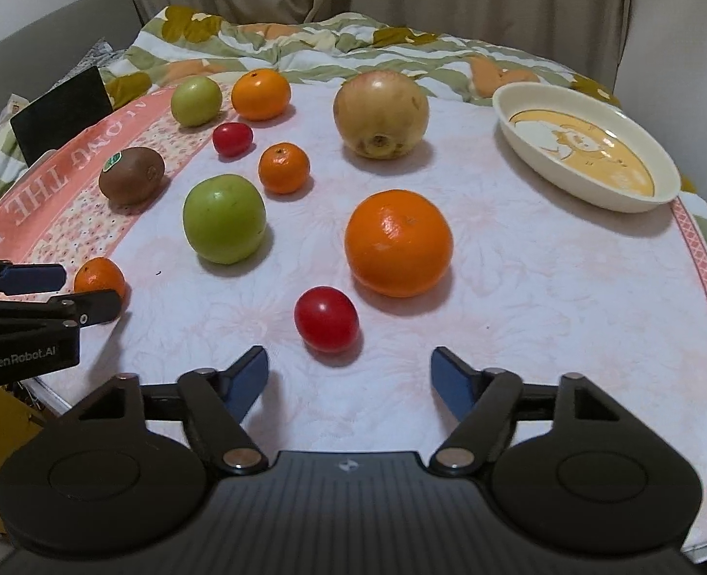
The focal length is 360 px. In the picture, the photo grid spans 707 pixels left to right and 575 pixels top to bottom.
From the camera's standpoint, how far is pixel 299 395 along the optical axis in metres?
0.166

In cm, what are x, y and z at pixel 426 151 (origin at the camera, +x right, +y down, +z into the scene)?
(6.2, -11.3, 28.4)

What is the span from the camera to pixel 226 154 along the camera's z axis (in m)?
0.281

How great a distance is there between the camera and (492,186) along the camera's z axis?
0.841 feet

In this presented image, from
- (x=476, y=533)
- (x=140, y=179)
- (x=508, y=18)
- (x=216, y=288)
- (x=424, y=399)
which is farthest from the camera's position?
(x=508, y=18)

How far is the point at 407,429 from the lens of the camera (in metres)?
0.156

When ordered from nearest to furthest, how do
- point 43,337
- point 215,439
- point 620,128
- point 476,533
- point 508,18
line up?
point 476,533 → point 215,439 → point 43,337 → point 620,128 → point 508,18

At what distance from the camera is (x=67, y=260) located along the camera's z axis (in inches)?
8.76

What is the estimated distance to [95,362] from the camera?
0.564 feet

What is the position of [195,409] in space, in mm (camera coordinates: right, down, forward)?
(-36, 28, 75)

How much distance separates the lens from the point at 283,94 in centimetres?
30.7

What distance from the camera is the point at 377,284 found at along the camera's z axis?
183mm

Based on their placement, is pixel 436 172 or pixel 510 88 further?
pixel 510 88

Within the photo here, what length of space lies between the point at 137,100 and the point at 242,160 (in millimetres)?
250

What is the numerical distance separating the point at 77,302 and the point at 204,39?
1.107 meters

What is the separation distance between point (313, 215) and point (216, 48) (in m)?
0.995

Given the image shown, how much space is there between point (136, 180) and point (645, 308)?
14.97 inches

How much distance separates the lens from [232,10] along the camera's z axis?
1.118 m

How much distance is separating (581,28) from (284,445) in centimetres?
162.9

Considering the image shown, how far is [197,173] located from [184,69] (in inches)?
32.53

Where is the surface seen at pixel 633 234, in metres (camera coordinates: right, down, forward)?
(0.227, -0.039, 0.226)

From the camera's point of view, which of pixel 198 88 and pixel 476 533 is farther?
pixel 198 88

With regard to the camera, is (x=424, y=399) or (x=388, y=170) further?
(x=388, y=170)
